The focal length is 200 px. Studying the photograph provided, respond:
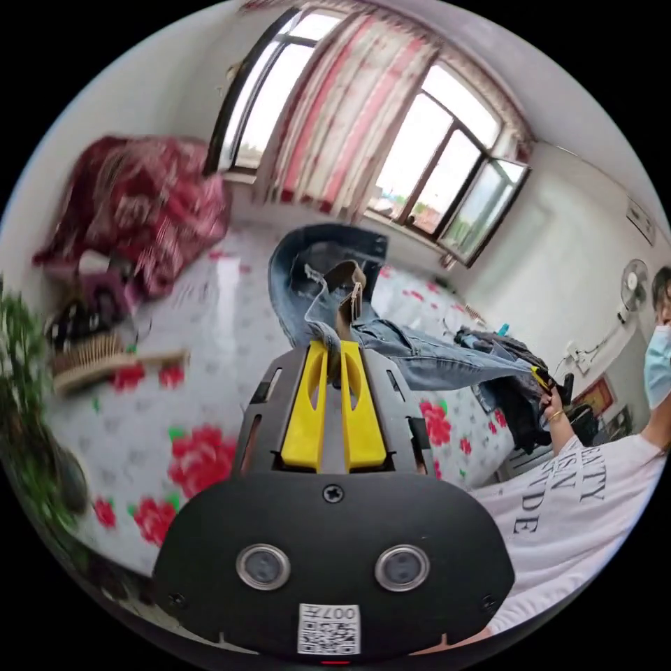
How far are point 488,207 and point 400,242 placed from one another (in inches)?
46.66

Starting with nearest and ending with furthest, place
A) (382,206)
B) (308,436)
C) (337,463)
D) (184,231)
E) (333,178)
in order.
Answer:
1. (308,436)
2. (337,463)
3. (184,231)
4. (333,178)
5. (382,206)

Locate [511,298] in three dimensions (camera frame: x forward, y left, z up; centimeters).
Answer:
(150.5, -176.7, 43.6)

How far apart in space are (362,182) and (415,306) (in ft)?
3.250

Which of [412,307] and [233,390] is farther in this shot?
[412,307]

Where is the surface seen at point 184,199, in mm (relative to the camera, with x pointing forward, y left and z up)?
(564, 671, 619)

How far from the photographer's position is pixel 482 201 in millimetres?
1478

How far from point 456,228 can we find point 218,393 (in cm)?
259.9

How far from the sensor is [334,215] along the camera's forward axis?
4.321 feet

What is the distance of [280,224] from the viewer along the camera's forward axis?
1303mm

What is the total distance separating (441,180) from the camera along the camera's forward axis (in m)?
1.457

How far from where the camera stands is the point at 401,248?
1.761 meters

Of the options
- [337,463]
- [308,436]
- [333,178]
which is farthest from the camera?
[333,178]

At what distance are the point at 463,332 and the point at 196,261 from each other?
5.253 feet

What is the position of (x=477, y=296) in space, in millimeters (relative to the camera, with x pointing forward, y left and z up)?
(1836, -1551, 493)

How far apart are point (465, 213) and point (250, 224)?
2.233 metres

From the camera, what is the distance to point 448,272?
2045 mm

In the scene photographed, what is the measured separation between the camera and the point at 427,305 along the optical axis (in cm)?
137.1

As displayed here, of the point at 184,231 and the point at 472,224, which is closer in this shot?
the point at 184,231

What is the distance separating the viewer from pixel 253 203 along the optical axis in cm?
111.6

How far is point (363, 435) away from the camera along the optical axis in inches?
2.68

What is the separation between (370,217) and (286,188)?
2.414ft

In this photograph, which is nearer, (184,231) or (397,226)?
(184,231)
